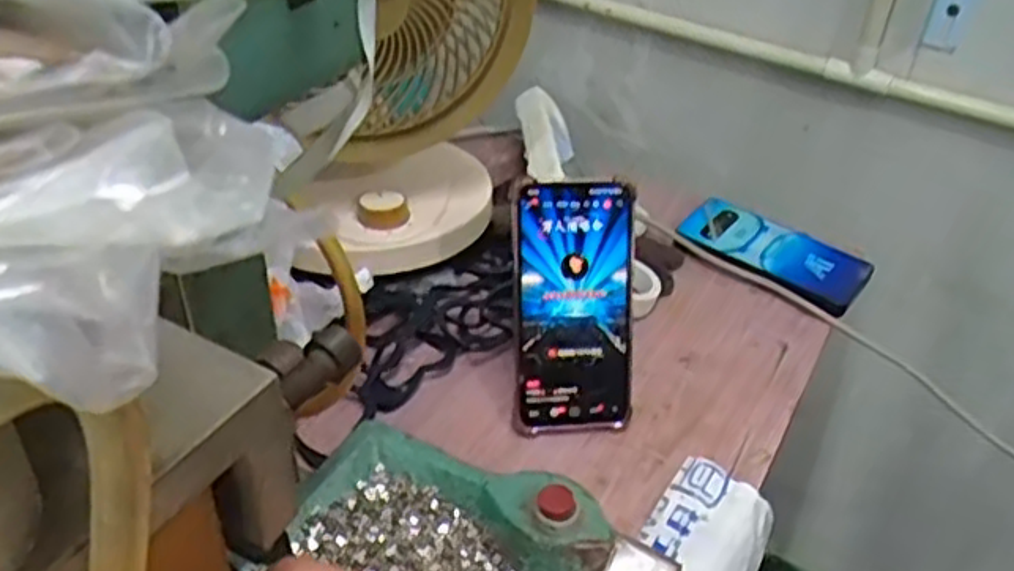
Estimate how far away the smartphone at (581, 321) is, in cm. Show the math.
Edges: (573, 181), (573, 430)
Actual size parallel to the image plane ≈ 16.2 cm
Apparent size = 430 − 181 = 249 px
Focal length ≈ 880 px
Distance = focal length × actual size ÷ apparent size = 880 × 16.2 ÷ 249 = 57.3 cm
